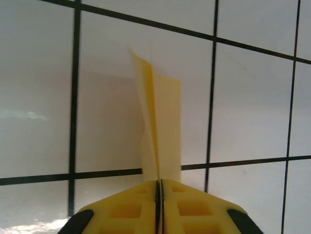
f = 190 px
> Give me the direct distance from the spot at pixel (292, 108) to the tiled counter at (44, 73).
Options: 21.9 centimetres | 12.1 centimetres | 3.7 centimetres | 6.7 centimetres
21.9 centimetres
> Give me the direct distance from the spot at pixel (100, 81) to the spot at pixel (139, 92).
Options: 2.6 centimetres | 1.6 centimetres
2.6 centimetres
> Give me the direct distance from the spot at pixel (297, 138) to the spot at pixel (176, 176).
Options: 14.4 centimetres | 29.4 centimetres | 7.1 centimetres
14.4 centimetres
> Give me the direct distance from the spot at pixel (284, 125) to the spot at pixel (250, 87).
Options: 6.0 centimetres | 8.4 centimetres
6.0 centimetres
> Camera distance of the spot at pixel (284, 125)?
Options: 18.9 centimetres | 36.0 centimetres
18.9 centimetres
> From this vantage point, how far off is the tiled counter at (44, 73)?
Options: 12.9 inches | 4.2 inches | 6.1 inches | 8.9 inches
4.2 inches
